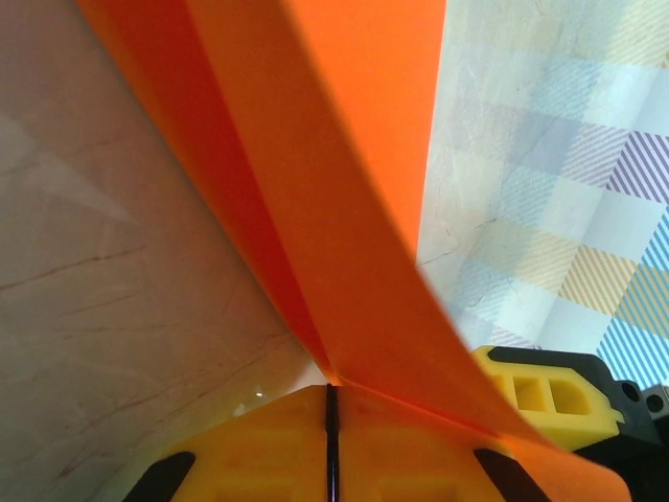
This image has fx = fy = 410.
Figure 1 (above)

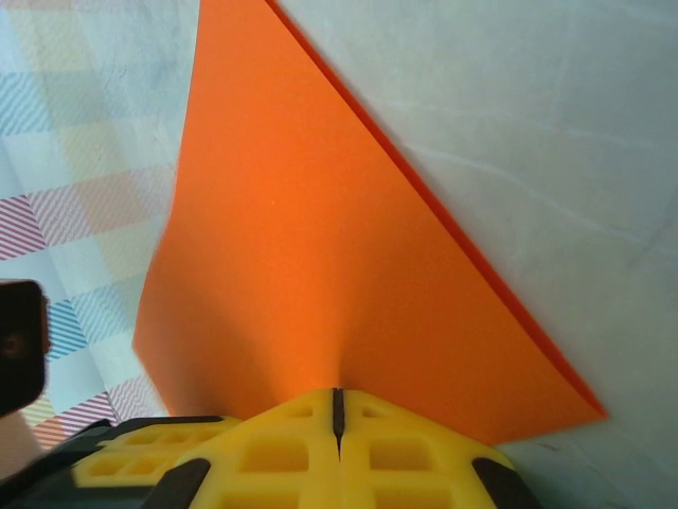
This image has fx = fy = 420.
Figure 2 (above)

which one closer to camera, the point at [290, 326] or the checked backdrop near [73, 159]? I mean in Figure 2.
the point at [290, 326]
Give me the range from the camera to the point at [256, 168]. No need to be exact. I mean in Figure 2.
4 inches
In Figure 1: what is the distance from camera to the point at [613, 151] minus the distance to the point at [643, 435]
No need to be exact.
13 inches
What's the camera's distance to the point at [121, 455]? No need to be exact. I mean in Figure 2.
5 inches
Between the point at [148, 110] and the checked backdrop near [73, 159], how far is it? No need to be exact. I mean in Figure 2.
6 inches
